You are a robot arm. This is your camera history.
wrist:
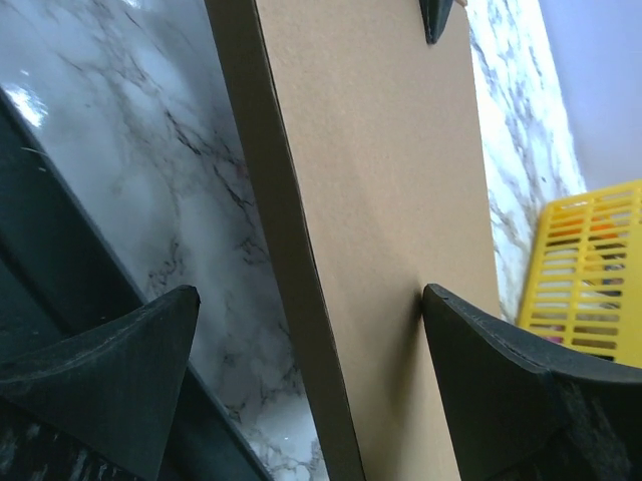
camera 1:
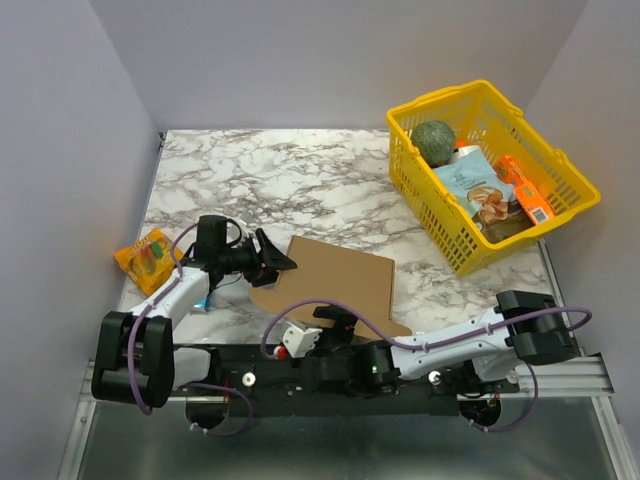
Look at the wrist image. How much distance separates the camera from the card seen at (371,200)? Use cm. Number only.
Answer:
13.4
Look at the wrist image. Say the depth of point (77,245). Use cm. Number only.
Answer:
19.7
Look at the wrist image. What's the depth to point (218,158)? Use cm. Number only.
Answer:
24.7
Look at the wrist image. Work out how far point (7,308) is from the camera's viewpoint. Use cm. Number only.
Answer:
17.8
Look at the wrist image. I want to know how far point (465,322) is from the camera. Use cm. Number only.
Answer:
10.4
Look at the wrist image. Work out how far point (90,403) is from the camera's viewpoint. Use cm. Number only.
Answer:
8.2
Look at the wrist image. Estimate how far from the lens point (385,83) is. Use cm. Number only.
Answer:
14.7
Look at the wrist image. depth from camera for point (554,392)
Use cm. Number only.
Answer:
6.4
